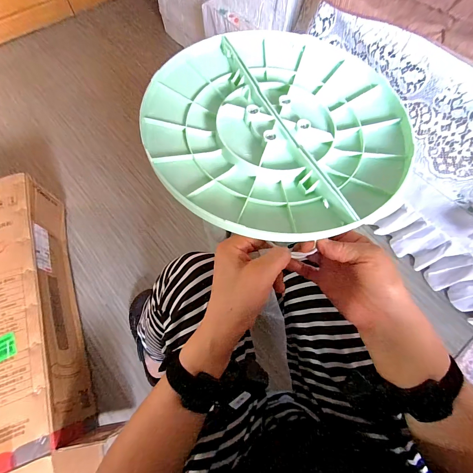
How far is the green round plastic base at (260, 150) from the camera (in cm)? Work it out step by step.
Endpoints: (139, 132), (412, 132)
Actual span ≈ 24.2 cm
Span in the image = 412 - 139 = 273 px
Focal length ≈ 270 px
Distance from the camera = focal length × actual span / span in the image = 270 × 24.2 / 273 = 23.9 cm
